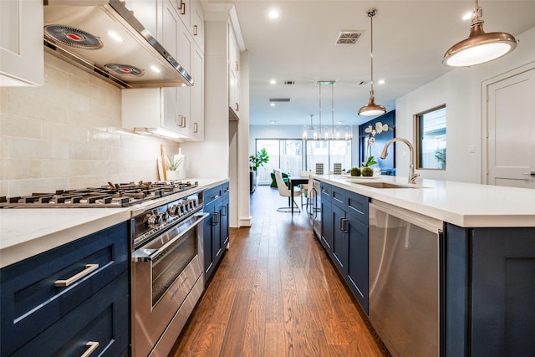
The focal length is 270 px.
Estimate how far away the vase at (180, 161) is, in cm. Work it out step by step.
Edges: (179, 147), (180, 179)
Actual size ~ 32.7 cm
Size in the image = sqrt((180 - 179)**2 + (179 - 147)**2) = 32 px
Depth = focal length * actual size / size in the image = 270 * 32.7 / 32 = 275.9 cm
